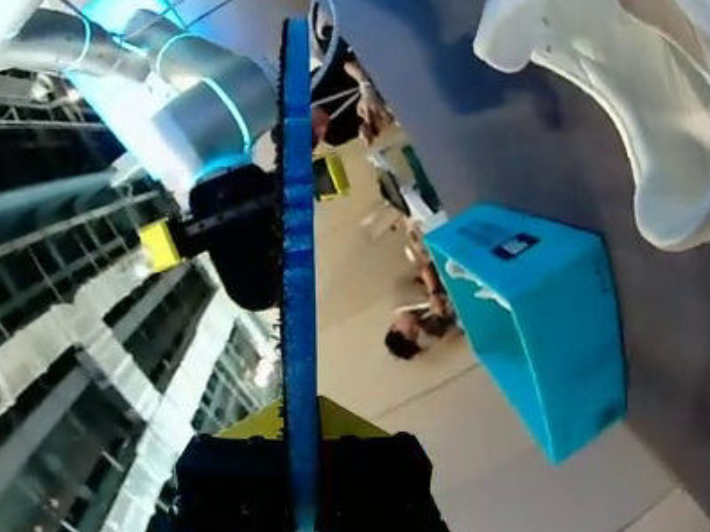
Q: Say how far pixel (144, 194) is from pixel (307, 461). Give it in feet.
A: 24 ft
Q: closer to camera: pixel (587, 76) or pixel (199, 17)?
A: Pixel (587, 76)
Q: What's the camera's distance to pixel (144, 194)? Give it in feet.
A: 20 ft
